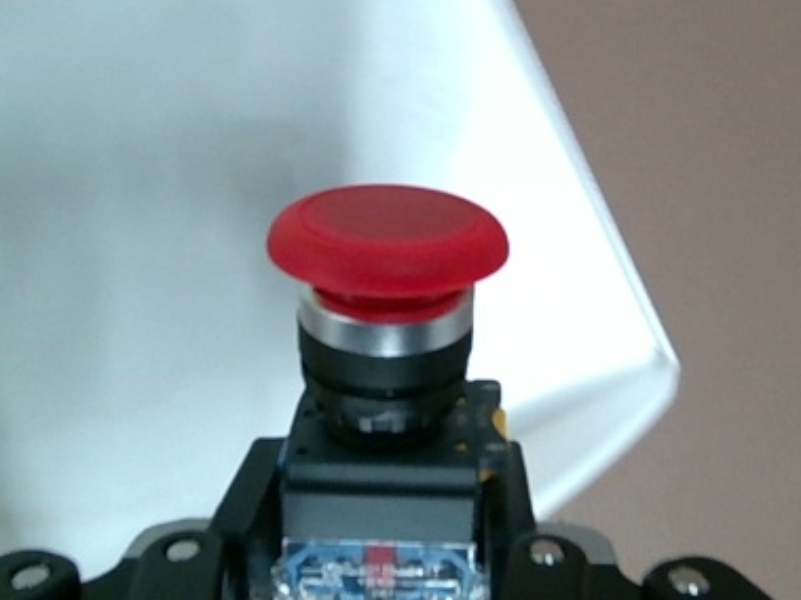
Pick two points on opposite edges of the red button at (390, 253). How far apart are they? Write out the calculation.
Actual size ≈ 3.9 cm
Opposite edges: (271, 253), (506, 253)
Size in the image = 506 - 271 = 235 px
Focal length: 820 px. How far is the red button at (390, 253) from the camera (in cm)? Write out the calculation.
Depth = focal length · actual size / size in the image = 820 · 3.9 / 235 = 13.6 cm
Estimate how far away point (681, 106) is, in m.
0.388
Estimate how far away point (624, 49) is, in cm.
38.7
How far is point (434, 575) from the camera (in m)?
0.134
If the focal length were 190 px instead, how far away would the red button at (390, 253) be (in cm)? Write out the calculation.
Depth = focal length · actual size / size in the image = 190 · 3.9 / 235 = 3.2 cm
